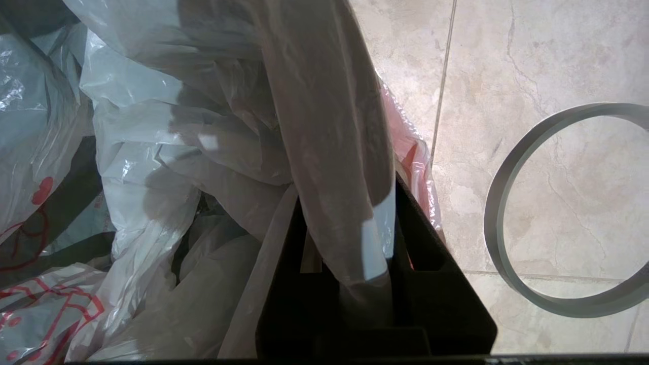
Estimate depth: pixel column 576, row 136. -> Approximately 316 mm.
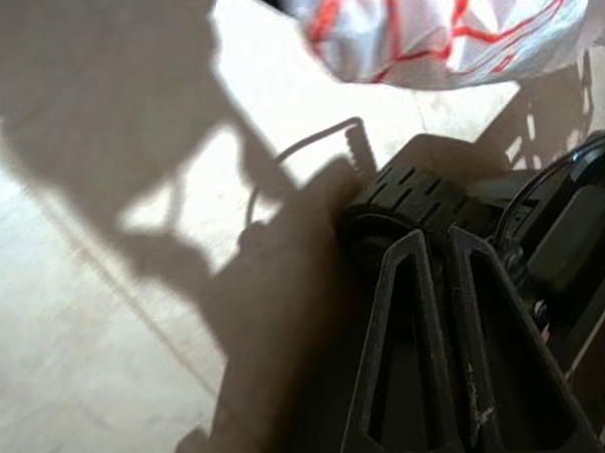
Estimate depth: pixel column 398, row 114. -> Approximately 606 mm.
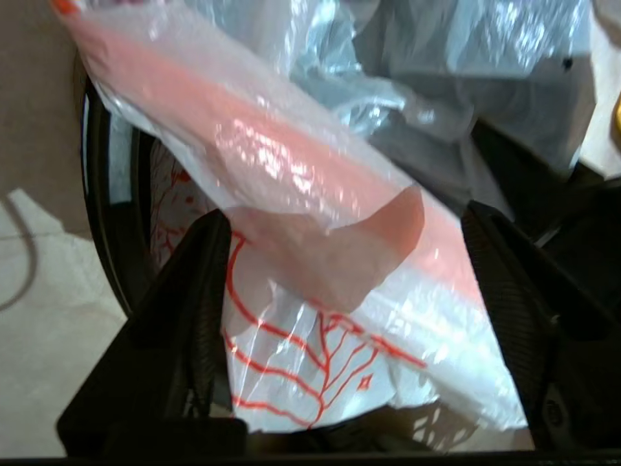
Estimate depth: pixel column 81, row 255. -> Approximately 403 mm.
